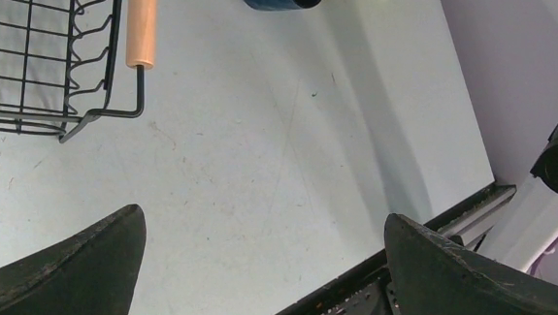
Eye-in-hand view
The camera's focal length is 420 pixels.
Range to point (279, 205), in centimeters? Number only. 54.1
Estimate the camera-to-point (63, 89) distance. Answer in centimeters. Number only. 42.4
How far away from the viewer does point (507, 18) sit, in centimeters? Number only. 76.0
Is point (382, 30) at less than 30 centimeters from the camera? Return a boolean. false
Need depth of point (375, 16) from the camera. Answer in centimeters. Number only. 69.2
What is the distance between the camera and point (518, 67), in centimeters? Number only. 76.7
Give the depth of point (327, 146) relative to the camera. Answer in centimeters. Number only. 60.0
